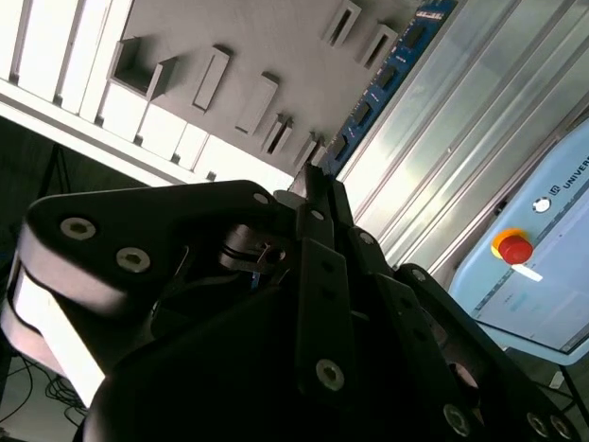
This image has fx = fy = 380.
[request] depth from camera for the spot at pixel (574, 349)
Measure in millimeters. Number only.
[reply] 480
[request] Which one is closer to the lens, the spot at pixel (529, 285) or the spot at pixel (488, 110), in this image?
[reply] spot at pixel (488, 110)
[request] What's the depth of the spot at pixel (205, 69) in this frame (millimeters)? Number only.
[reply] 321
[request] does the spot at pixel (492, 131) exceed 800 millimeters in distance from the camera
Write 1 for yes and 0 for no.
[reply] 0
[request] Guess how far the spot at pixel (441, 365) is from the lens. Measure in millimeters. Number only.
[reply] 80
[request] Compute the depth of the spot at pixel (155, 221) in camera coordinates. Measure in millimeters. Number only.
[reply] 84
